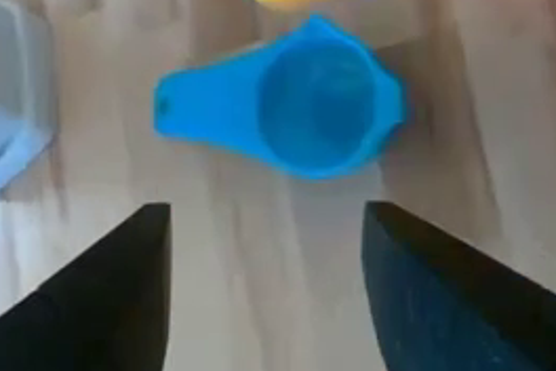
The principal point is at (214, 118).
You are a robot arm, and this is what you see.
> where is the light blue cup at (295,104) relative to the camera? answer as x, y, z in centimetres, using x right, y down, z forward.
(3.7, -0.6, 30.5)
